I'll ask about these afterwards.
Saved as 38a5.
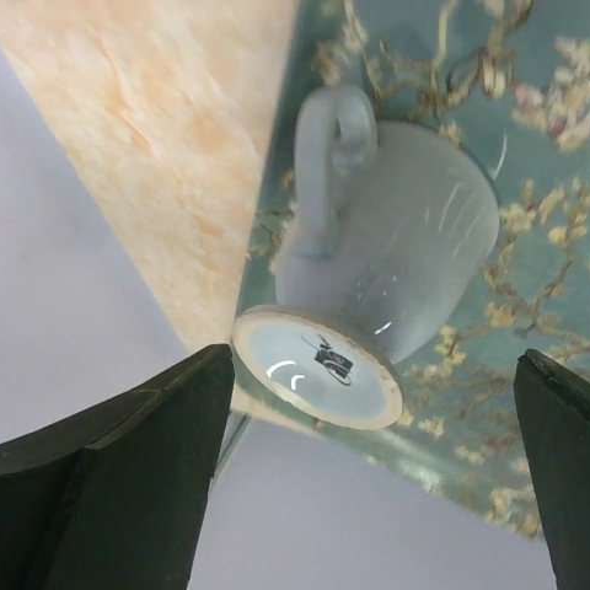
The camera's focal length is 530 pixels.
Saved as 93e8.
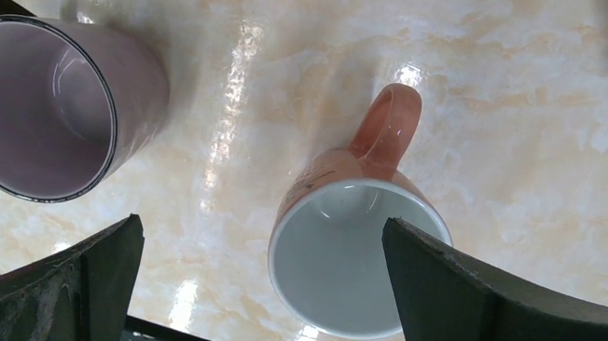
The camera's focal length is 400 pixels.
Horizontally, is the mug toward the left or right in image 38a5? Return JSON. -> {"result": "right"}
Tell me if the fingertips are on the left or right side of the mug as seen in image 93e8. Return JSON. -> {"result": "right"}
